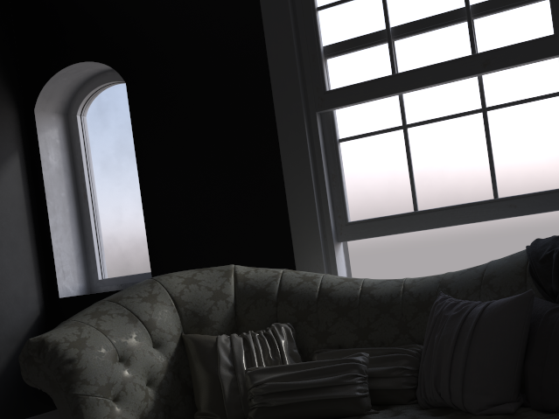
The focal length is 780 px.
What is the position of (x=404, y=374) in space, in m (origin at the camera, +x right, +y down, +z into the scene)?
(0.52, 0.69, 3.18)

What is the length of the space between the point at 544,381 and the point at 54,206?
3.83 m

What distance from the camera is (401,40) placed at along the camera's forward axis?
4.05 m

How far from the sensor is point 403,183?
410 cm

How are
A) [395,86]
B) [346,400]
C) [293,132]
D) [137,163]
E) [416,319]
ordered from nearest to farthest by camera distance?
[346,400], [416,319], [395,86], [293,132], [137,163]

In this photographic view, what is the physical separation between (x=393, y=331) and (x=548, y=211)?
1.00 metres

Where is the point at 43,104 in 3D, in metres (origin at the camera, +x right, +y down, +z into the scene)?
(-1.64, -0.72, 5.54)

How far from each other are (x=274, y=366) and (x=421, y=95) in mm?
1673

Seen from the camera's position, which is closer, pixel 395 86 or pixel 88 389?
pixel 88 389

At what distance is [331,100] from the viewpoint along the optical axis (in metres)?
4.22

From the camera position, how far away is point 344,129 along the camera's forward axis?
4.27 metres

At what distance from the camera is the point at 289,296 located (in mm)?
3695

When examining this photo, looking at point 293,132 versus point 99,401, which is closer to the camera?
point 99,401

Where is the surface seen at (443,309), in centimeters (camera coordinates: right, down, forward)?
(67, 40, 309)

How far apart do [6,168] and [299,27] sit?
90.4 inches

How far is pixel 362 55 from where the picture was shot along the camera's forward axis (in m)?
4.16

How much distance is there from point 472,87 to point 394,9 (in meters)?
0.59

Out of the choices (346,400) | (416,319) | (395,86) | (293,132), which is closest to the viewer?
(346,400)

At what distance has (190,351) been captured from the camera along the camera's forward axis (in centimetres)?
351

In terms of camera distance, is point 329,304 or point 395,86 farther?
point 395,86

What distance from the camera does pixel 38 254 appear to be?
543 centimetres

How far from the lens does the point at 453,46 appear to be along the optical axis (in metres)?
3.91

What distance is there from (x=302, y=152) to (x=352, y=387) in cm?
160
